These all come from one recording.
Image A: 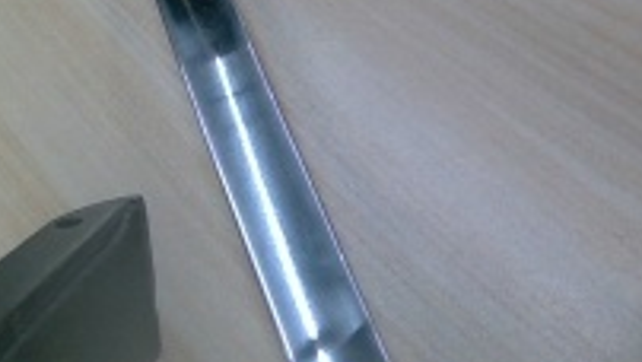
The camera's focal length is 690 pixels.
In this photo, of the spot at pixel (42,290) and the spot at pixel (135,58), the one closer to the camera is the spot at pixel (42,290).
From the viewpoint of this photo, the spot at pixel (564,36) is 6.0 in away.
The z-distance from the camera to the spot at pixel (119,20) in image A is 7.2 in.
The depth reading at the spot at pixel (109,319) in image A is 3.4 in.
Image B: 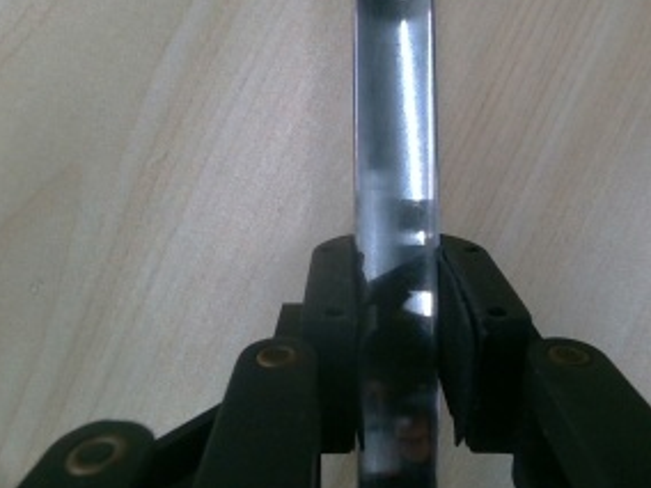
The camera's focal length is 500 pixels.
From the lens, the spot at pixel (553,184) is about 4.4 in away.
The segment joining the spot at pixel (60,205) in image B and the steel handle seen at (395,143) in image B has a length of 3.1 in.
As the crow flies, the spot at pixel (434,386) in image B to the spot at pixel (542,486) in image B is 0.9 in.
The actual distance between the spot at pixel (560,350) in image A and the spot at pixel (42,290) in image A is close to 3.6 in.
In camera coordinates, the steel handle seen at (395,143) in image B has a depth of 3.3 in.
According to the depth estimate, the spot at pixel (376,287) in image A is 5.5 in from the camera.
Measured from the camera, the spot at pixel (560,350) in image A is 5.0 in away.
